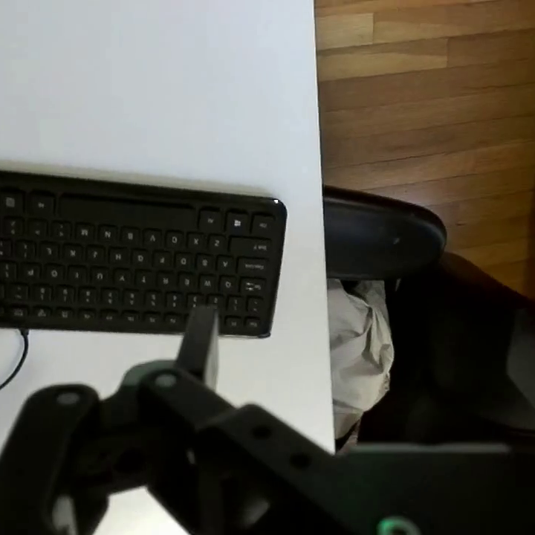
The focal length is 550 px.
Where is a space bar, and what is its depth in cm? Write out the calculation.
Pixel: (84, 209)
Opposite edges: (59, 206), (196, 219)
Size in the image = √((196 - 59)² + (219 - 206)²) = 138 px
Physical size ≈ 11.4 cm
Distance from the camera = focal length × physical size / size in the image = 550 × 11.4 / 138 = 45.4 cm
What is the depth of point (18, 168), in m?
0.454
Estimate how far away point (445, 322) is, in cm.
72.3
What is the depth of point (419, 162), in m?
1.295
